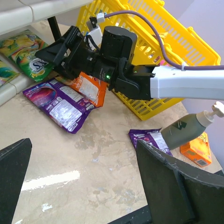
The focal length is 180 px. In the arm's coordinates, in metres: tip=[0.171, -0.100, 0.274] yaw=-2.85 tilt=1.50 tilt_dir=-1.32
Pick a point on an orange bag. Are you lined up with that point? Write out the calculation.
Orange bag: at (90, 89)
Going straight down, the gripper lands at: (25, 203)
Error right in the image ≈ 0.118 m
Error up in the image ≈ 0.321 m
Image right, in the arm's axes = (cos(yaw), sin(yaw)) = (cos(-2.85), sin(-2.85)) = (-0.958, -0.287)
Image up, in the arm's axes = (-sin(yaw), cos(yaw)) = (0.287, -0.958)
Move = error right * image right + error up * image up = 0.118 * (-0.958, -0.287) + 0.321 * (0.287, -0.958) = (-0.021, -0.341) m
Target = tip + move = (0.171, -0.100) + (-0.021, -0.341) = (0.150, -0.441) m
Length of the move = sqrt((-0.021)^2 + (-0.341)^2) = 0.342 m
Lined up (within 0.02 m)? 0.342 >= 0.02, so no
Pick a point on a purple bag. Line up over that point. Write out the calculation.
Purple bag: at (59, 100)
Going straight down, the gripper lands at: (25, 203)
Error right in the image ≈ 0.030 m
Error up in the image ≈ 0.236 m
Image right, in the arm's axes = (cos(yaw), sin(yaw)) = (cos(-2.85), sin(-2.85)) = (-0.958, -0.287)
Image up, in the arm's axes = (-sin(yaw), cos(yaw)) = (0.287, -0.958)
Move = error right * image right + error up * image up = 0.030 * (-0.958, -0.287) + 0.236 * (0.287, -0.958) = (0.039, -0.235) m
Target = tip + move = (0.171, -0.100) + (0.039, -0.235) = (0.210, -0.335) m
Length of the move = sqrt(0.039^2 + (-0.235)^2) = 0.238 m
Already lined up (within 0.02 m)? 0.238 >= 0.02, so no
